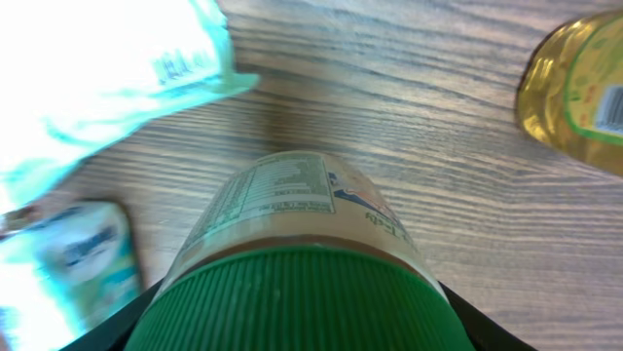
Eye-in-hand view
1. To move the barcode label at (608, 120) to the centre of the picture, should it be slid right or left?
Left
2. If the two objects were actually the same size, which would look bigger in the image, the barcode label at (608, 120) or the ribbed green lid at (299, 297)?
The ribbed green lid
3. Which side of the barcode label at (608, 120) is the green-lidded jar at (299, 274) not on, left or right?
Right
